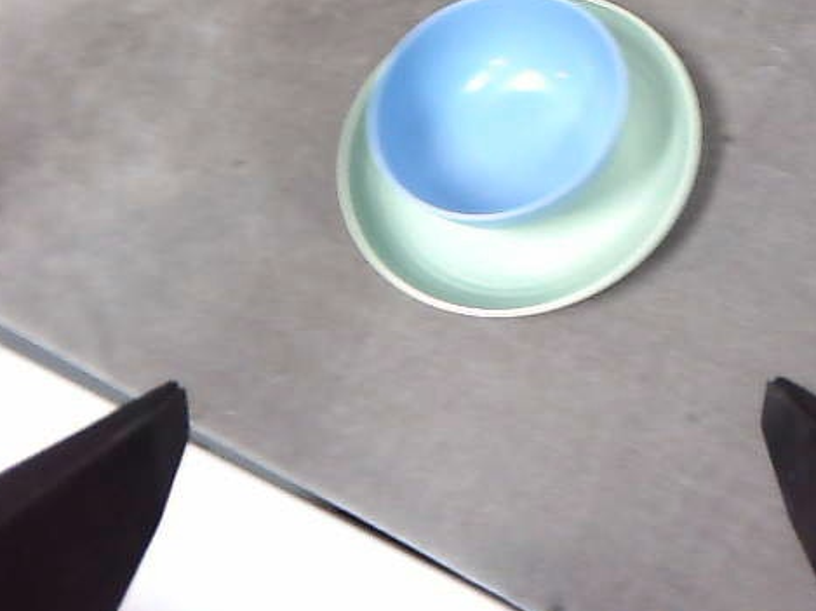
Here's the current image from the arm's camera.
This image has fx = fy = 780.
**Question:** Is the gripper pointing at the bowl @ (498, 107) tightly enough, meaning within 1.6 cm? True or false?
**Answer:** false

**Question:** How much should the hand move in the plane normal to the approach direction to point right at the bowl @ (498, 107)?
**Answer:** 1.4 cm to the right, 3.5 cm down

